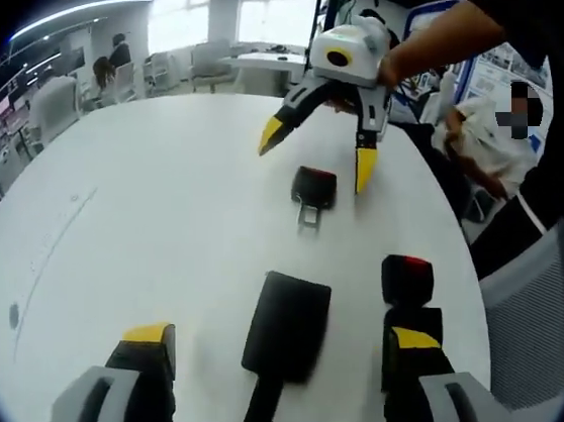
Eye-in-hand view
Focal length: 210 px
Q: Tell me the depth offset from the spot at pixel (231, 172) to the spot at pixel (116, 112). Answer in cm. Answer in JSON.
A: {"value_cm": 20.4}
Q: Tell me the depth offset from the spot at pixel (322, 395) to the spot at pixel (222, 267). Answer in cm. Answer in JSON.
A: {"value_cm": 6.8}
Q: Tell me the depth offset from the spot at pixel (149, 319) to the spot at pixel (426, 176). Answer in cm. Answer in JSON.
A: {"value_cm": 21.7}
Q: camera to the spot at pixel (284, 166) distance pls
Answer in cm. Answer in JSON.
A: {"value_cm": 29.7}
